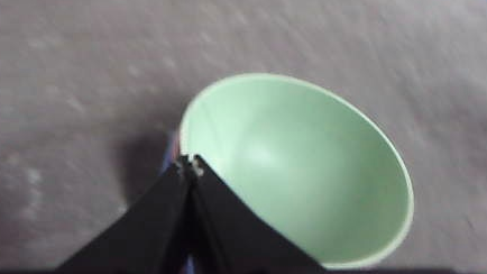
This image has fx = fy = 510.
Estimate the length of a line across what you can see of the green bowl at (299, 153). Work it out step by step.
True size: about 15.1 cm
Opposite edges: (212, 84), (402, 239)
Size in pixels = sqrt((402 - 212)^2 + (239 - 84)^2) = 245 px
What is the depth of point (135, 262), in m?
0.080
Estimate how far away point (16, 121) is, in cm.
40.5
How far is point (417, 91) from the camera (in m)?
0.655
